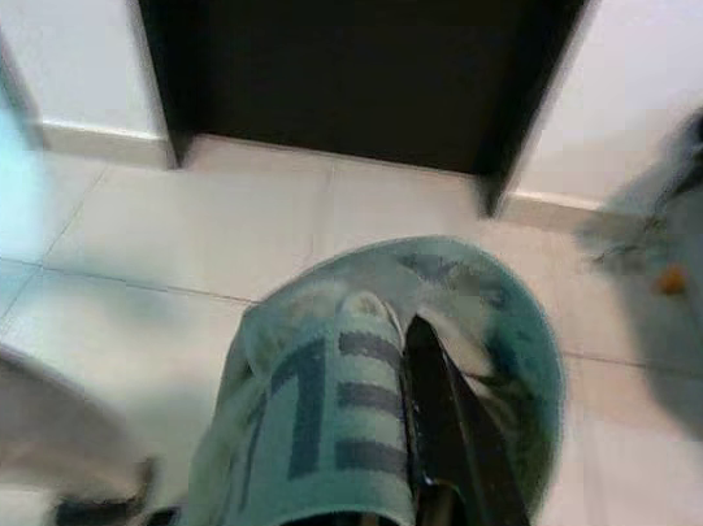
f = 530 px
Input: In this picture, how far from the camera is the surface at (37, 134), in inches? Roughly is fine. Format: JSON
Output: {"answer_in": 46}
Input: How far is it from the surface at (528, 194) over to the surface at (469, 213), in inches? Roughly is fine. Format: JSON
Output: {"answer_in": 5}
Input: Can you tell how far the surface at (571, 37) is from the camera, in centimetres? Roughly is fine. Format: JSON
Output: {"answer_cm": 88}
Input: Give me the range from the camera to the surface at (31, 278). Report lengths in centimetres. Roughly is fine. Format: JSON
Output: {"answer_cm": 99}
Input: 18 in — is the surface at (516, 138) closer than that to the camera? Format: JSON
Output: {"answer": false}
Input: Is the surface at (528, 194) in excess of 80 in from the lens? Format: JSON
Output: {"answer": false}
